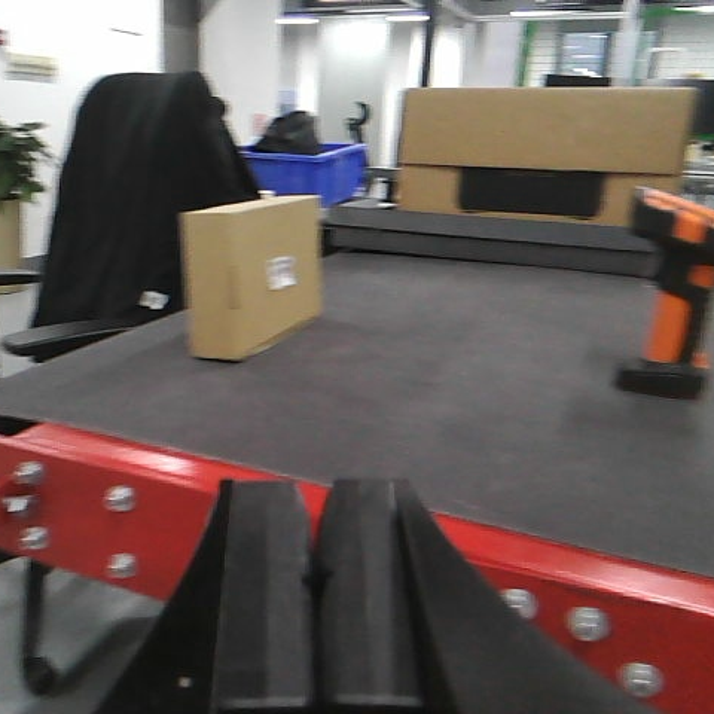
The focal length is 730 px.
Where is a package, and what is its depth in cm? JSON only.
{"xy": [252, 277], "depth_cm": 78.0}
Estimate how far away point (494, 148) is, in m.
1.364
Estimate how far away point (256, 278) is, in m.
0.790
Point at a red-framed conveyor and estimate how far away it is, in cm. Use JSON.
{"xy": [302, 424], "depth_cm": 60.5}
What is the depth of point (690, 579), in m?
0.410
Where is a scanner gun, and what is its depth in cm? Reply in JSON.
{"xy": [674, 292], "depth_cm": 67.9}
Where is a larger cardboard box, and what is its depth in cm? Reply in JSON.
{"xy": [545, 149], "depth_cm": 132.5}
